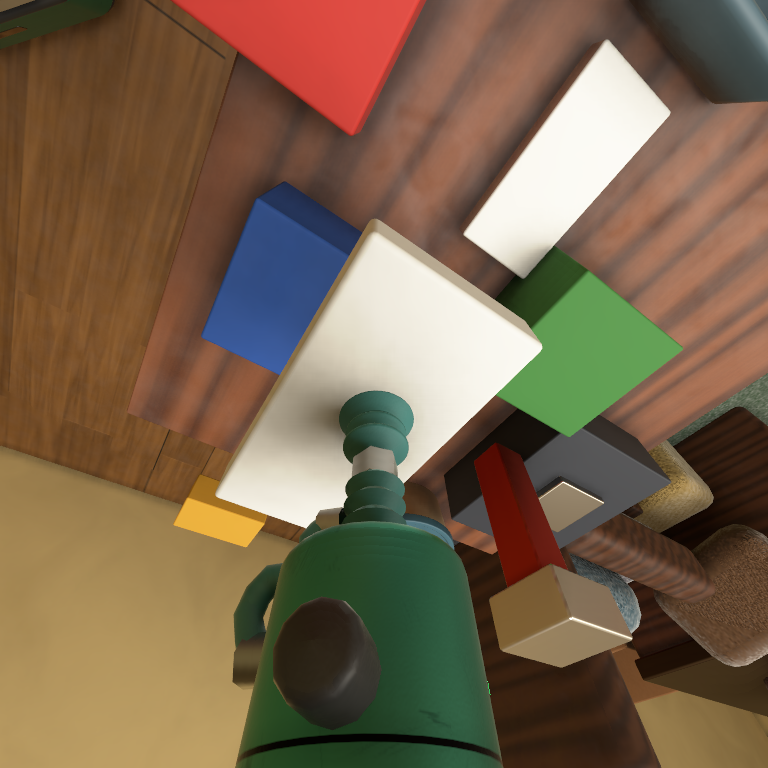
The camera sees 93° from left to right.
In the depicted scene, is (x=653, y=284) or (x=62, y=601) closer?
(x=653, y=284)

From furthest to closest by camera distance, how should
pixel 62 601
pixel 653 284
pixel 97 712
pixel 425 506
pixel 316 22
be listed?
pixel 62 601 > pixel 97 712 > pixel 425 506 > pixel 653 284 > pixel 316 22

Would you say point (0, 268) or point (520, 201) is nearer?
point (520, 201)

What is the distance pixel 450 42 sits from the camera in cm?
20.9

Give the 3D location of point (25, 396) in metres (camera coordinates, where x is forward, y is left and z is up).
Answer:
(1.337, 1.314, -0.046)

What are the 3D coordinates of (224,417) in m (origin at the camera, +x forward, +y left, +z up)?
(0.374, 0.164, -0.034)

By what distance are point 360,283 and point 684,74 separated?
274 millimetres

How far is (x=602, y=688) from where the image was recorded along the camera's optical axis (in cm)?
58.3

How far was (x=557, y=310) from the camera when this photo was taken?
231mm

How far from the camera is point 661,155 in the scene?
9.52 inches

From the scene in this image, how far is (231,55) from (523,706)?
1.432 meters

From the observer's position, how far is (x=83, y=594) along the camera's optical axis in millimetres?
1310

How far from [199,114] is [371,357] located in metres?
1.063

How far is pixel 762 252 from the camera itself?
0.916 feet

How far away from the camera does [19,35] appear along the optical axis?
27.87 inches

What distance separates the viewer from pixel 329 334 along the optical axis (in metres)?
0.103

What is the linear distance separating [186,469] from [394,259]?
1.756m

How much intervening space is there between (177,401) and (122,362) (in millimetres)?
1134

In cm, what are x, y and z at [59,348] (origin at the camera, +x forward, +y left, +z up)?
(122.0, 108.5, 11.9)

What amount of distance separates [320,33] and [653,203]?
24.2 centimetres

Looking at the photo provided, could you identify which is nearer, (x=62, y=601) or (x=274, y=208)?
(x=274, y=208)

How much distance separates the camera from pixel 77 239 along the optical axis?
1.016 m

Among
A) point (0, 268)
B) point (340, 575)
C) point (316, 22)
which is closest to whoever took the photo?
point (340, 575)
